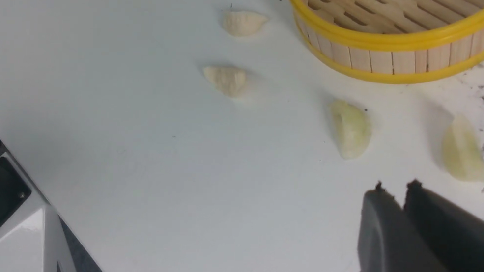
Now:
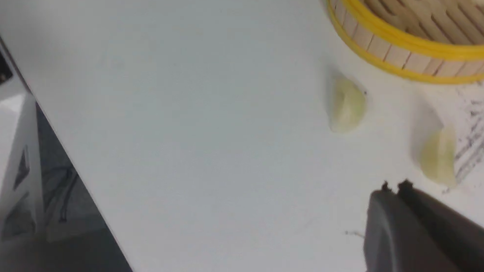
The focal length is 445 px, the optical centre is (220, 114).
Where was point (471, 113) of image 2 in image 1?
[483, 98]
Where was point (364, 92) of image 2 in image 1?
[365, 109]
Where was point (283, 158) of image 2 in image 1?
[300, 201]
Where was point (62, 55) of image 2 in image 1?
[70, 162]
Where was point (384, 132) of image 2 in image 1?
[396, 143]
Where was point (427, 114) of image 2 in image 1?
[436, 111]
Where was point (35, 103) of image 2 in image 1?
[57, 215]
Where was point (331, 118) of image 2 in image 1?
[337, 145]
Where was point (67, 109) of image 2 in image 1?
[82, 212]
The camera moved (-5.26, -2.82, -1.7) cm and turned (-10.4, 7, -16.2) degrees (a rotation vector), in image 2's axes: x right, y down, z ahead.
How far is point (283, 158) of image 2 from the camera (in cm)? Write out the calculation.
In image 1: (300, 201)
Lens distortion: small
Corrected for the turn = (300, 201) rotated by (10.4, -7, 16.2) degrees = (229, 130)
Disparity in x = 229 − 283 = -54 px
Pixels from centre = 229 − 220 = 9 px
Depth = (focal length × move right − pixels from centre × move ahead) ÷ disparity = (445 × (-5.26) − 9 × (-1.7)) ÷ (-54) = (-2340.7 − (-15.3)) ÷ (-54) = -2325.4 ÷ (-54) = 43.1 cm
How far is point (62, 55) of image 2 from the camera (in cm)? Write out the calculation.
In image 1: (70, 162)
Lens distortion: small
Corrected for the turn = (70, 162) rotated by (10.4, -7, 16.2) degrees = (10, 28)
Disparity in x = 10 − 62 = -52 px
Pixels from centre = 10 − 220 = -210 px
Depth = (focal length × move right − pixels from centre × move ahead) ÷ disparity = (445 × (-5.26) − (-210) × (-1.7)) ÷ (-52) = (-2340.7 − 357) ÷ (-52) = -2697.7 ÷ (-52) = 51.9 cm
